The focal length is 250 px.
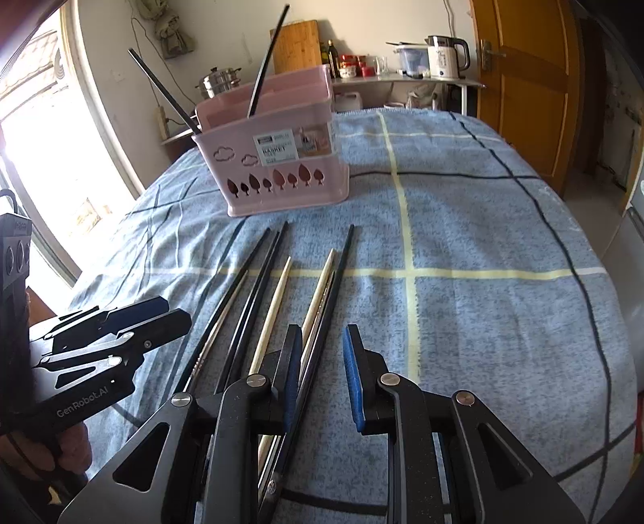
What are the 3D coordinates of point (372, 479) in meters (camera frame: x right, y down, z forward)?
(0.027, 0.108, 0.093)

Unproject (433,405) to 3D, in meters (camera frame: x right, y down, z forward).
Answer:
(0.038, 0.044, 0.067)

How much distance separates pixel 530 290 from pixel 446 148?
25.3 centimetres

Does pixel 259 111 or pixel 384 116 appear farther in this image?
pixel 384 116

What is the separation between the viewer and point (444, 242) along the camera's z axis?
0.184 m

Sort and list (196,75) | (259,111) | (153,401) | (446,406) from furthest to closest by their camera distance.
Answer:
1. (196,75)
2. (259,111)
3. (153,401)
4. (446,406)

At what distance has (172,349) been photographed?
171 mm

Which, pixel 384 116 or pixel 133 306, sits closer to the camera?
pixel 133 306

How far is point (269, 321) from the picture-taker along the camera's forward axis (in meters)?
0.170

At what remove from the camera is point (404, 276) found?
0.566 feet

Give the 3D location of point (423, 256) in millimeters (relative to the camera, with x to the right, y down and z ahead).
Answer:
(79, -11, 179)

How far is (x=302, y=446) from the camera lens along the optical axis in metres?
0.112

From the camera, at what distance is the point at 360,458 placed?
102 mm

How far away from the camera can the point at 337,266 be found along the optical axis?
191 millimetres

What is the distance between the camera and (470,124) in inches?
14.29

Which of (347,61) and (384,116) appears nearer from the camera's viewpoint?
(384,116)

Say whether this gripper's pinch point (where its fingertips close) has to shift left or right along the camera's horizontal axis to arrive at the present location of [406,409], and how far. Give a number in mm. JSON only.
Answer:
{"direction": "right", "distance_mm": 25}

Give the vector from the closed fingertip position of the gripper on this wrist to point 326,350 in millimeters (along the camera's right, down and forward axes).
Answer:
(3, 13, 20)

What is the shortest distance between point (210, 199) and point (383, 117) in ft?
1.213

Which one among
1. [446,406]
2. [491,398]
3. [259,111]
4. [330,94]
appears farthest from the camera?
[259,111]

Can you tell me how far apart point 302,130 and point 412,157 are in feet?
0.549

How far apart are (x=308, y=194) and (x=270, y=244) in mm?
70

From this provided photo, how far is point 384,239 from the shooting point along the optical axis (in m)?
0.200

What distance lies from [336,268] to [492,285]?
0.122 metres

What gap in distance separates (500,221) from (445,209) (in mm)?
58

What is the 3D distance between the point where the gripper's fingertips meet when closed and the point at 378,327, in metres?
0.043

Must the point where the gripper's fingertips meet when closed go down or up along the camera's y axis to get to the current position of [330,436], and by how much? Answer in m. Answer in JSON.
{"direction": "down", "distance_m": 0.054}
